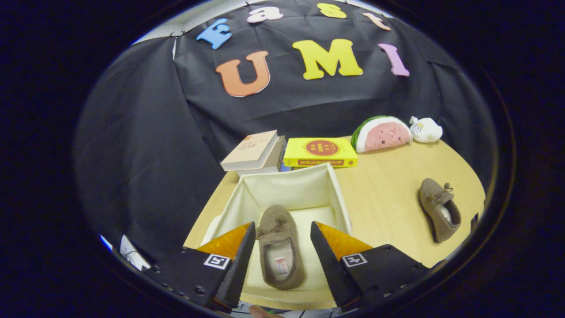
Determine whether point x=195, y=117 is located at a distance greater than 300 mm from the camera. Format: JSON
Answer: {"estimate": true}
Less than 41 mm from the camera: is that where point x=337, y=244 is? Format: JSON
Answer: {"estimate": false}
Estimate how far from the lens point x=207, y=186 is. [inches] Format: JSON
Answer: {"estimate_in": 32.2}
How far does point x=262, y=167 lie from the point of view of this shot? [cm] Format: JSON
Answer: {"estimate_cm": 46.0}
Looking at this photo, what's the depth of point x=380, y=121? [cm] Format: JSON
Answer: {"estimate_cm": 46.3}
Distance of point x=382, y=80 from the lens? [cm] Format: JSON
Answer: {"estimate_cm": 56.0}
